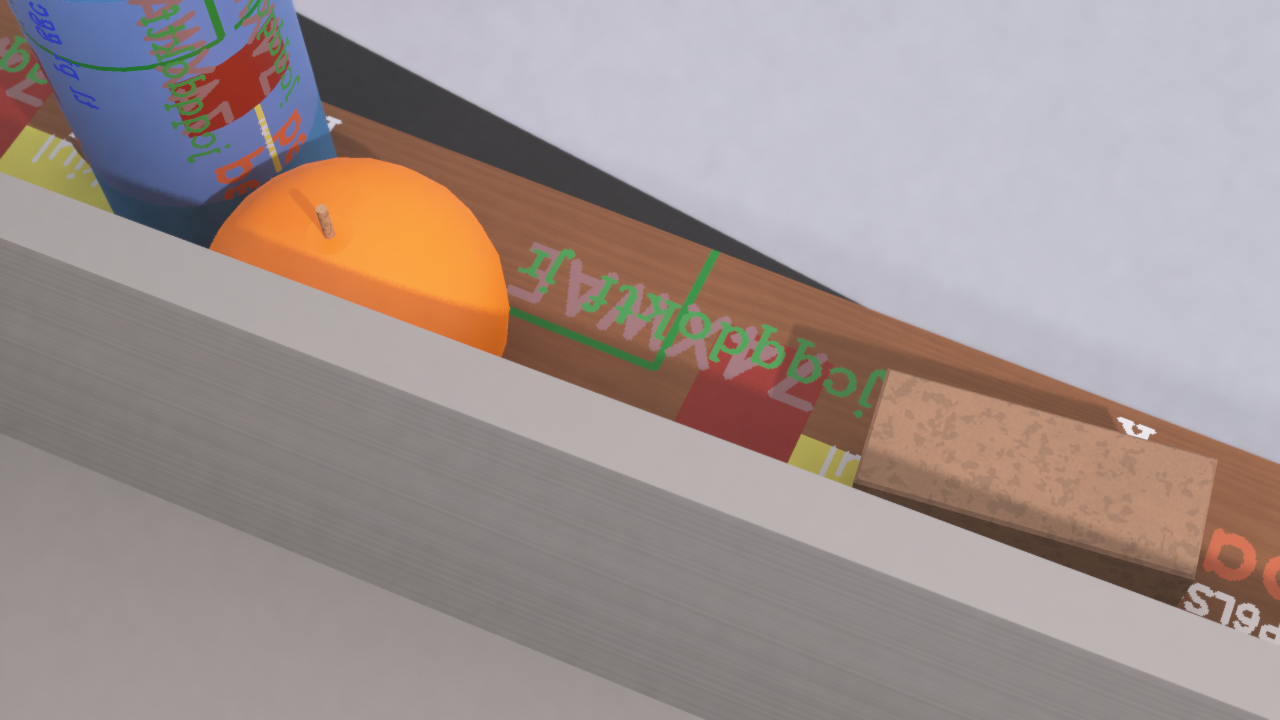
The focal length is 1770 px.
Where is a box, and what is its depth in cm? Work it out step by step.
Position in the image: (1041, 483)
Endpoints: (868, 434), (1202, 535)
Size in pixels = √((1202 − 868)² + (535 − 434)²) = 349 px
Actual size ≈ 7.5 cm
Distance = focal length × actual size / size in pixels = 1770 × 7.5 / 349 = 38.0 cm
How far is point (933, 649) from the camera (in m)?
0.314
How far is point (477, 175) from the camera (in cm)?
48.2
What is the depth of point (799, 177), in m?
1.536
